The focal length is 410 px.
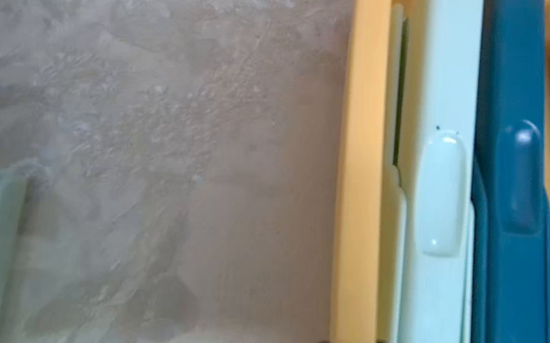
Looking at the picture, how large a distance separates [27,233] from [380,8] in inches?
4.98

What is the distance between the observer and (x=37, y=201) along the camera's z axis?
0.486 ft

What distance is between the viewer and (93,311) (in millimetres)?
147

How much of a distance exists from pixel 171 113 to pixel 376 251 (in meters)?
0.095

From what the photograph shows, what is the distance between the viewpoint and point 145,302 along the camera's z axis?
14.8 centimetres

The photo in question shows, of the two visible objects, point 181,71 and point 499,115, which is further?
point 181,71

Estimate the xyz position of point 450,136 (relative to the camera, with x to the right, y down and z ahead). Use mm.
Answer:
(55, -10, 120)

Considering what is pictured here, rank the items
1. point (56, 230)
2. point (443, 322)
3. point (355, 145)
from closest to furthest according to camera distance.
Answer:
point (355, 145), point (443, 322), point (56, 230)

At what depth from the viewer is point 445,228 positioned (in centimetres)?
11.9

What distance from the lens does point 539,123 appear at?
12.6 cm

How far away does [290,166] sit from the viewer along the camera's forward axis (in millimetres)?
152

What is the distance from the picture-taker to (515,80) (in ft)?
0.414

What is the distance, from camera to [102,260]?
148mm

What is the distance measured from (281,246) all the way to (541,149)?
0.096 meters

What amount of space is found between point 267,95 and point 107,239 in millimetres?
68

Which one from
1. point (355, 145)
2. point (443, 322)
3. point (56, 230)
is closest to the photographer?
point (355, 145)

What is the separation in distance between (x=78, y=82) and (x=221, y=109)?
0.046m

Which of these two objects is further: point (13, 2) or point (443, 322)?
point (13, 2)

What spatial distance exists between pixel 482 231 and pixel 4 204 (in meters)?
0.143

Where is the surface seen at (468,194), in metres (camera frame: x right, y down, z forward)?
(0.061, 0.007, 0.121)

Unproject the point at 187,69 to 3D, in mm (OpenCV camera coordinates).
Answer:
(-30, -35, 153)

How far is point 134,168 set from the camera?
0.492 ft

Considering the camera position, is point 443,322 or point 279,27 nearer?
point 443,322
